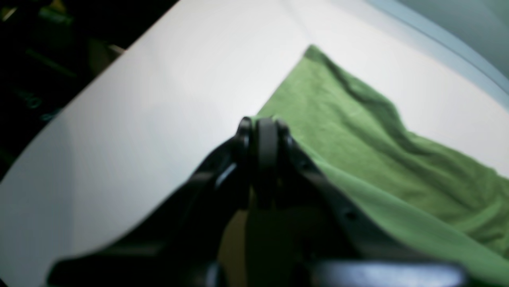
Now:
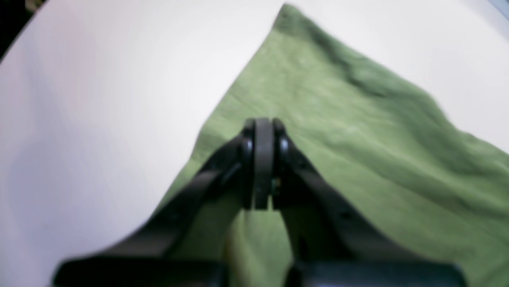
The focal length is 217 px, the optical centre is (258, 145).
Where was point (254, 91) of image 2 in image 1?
[293, 90]
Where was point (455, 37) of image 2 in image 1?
[408, 72]
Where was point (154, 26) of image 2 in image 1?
[235, 48]
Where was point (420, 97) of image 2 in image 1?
[387, 103]
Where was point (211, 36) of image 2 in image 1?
[268, 57]
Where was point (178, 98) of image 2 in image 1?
[251, 89]
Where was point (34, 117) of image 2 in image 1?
[169, 90]
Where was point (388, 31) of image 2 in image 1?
[369, 65]
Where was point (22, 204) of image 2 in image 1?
[164, 136]
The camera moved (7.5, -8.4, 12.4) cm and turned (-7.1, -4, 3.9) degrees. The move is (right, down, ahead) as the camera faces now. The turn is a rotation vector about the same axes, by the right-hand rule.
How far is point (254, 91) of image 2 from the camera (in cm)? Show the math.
Match in image 1: (293, 90)
Lens distortion: small
Corrected for the turn = (293, 90) rotated by (7.1, 4, -3.9) degrees = (306, 56)
Disparity in x = 306 - 254 = 52 px
Pixels from centre = 306 - 258 = 48 px
Depth = (focal length * move right - pixels from centre * move ahead) / disparity = (217 * 7.5 - 48 * 12.4) / 52 = (1627.5 - 595.2) / 52 = 1032.3 / 52 = 19.9 cm
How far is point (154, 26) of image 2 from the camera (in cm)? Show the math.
Match in image 1: (235, 48)
Lens distortion: small
Corrected for the turn = (235, 48) rotated by (7.1, 4, -3.9) degrees = (241, 16)
Disparity in x = 241 - 154 = 87 px
Pixels from centre = 241 - 258 = -17 px
Depth = (focal length * move right - pixels from centre * move ahead) / disparity = (217 * 7.5 - (-17) * 12.4) / 87 = (1627.5 - (-210.8)) / 87 = 1838.3 / 87 = 21.1 cm
